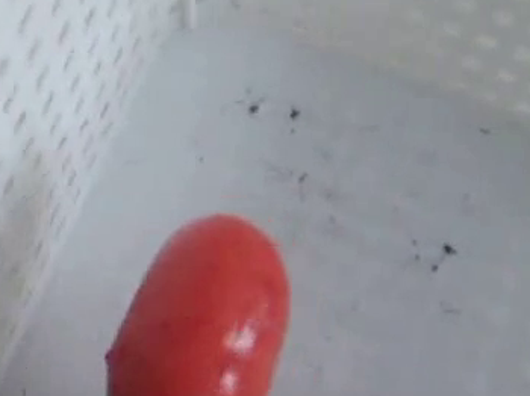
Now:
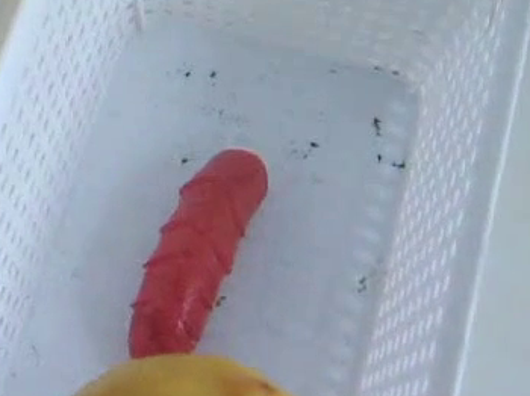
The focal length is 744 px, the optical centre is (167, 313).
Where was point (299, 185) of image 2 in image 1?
[419, 314]
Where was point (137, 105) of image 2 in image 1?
[167, 149]
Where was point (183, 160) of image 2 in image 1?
hidden
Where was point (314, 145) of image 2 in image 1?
[449, 251]
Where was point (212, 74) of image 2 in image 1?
[294, 114]
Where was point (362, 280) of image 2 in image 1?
out of view
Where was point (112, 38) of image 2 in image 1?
[141, 37]
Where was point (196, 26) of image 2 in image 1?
[275, 33]
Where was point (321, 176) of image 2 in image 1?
[458, 303]
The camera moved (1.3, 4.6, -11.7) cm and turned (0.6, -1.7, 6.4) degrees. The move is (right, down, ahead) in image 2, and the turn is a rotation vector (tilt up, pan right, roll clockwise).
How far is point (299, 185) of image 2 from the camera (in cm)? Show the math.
Match in image 1: (419, 314)
Lens distortion: small
Without the rotation = (419, 314) rotated by (-0.6, 1.7, -6.4) degrees = (443, 292)
Shift in x = 443 − 299 = 144 px
Pixels from centre = 443 − 167 = 276 px
Depth = (focal length × move right − pixels from centre × move ahead) / shift = (744 × 1.3 − 276 × (-11.7)) / 144 = (967.2 − (-3229.2)) / 144 = 4196.4 / 144 = 29.1 cm
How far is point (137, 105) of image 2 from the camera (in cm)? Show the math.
Match in image 1: (167, 149)
Lens distortion: small
Without the rotation = (167, 149) rotated by (-0.6, 1.7, -6.4) degrees = (171, 157)
Shift in y = 157 − 105 = 52 px
Pixels from centre = 157 − 313 = -156 px
Depth = (focal length × move down − pixels from centre × move ahead) / shift = (744 × 4.6 − (-156) × (-11.7)) / 52 = (3422.4 − 1825.2) / 52 = 1597.2 / 52 = 30.7 cm
